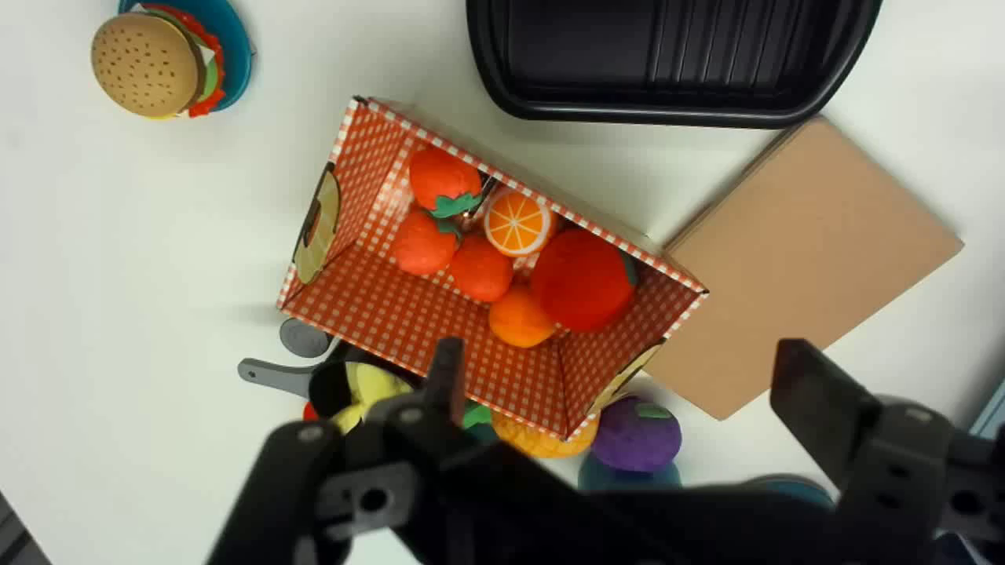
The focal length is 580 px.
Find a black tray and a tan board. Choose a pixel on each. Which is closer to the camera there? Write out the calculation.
Black tray: at (582, 46), depth ≈ 41.0 cm
Tan board: at (801, 267), depth ≈ 47.4 cm
Depths: 41.0 < 47.4
Answer: black tray
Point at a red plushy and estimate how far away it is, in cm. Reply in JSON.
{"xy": [583, 280], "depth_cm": 42.4}
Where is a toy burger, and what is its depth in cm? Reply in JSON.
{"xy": [149, 66], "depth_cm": 38.0}
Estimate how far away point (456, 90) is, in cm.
43.4
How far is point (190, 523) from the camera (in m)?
0.764
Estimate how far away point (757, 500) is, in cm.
9.4
